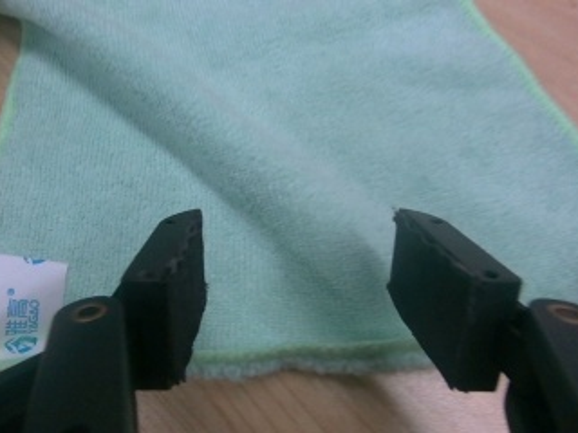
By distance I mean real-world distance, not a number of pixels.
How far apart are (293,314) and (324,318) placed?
10 millimetres

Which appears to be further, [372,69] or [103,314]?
[372,69]

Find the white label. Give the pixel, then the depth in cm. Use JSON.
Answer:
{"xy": [18, 307], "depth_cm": 13.4}

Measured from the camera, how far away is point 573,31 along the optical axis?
0.180 m

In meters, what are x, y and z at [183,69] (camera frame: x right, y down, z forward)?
(-0.047, -0.065, 0.171)

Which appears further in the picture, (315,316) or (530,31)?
(530,31)

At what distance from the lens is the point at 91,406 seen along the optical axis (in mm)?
48

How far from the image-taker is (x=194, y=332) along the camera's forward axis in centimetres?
8.4

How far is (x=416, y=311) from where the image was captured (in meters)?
0.089

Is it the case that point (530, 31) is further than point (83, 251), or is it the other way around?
point (530, 31)

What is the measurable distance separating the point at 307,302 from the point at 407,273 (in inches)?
1.90

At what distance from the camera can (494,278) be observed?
0.073m

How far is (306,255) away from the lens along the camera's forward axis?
0.458 feet

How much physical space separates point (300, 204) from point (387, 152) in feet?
0.140

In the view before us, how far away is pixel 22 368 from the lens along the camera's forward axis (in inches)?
2.31

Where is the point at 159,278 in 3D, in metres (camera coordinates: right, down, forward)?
(-0.023, 0.011, 0.069)

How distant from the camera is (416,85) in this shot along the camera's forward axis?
170mm
